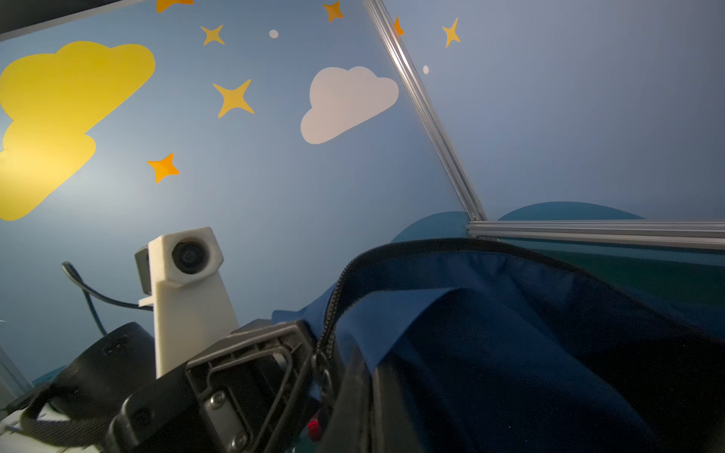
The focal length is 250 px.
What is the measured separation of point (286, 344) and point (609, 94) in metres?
0.56

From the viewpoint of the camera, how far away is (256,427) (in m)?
0.12

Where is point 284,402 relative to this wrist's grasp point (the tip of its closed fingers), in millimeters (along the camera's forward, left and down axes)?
(27, 37, 36)

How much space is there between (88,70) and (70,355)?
1.714 feet

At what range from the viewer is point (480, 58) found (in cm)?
55.1

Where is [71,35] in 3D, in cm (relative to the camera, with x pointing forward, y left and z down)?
(50.3, 58.3, -32.6)

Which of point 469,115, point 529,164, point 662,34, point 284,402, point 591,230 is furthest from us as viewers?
point 469,115

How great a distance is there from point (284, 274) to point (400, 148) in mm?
450

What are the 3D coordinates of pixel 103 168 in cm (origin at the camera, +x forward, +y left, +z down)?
(51.3, 52.7, -8.0)

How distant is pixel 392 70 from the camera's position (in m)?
0.73

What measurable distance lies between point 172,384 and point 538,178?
683 mm

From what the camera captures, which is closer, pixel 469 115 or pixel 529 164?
pixel 529 164

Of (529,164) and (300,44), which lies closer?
(529,164)

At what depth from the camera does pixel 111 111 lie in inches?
20.46

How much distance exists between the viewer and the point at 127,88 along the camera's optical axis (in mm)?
530

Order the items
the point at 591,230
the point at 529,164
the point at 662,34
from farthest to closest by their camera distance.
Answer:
the point at 529,164 → the point at 591,230 → the point at 662,34

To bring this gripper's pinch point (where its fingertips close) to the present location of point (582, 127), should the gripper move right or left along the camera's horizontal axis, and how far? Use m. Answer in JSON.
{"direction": "right", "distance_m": 0.397}

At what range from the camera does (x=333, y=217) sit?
2.192ft

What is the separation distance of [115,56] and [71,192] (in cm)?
27.4

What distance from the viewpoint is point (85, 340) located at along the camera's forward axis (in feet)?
1.60

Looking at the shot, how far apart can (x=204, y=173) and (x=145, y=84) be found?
0.21 m

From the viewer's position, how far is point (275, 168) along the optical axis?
0.62m

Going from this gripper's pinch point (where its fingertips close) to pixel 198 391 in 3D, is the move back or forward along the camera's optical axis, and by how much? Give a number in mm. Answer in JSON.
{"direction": "forward", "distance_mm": 25}

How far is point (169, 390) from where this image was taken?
0.12 meters

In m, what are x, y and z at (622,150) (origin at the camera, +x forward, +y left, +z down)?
(0.422, -0.435, -0.094)

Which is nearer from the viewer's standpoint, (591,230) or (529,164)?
(591,230)

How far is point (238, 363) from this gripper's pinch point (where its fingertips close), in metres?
0.07
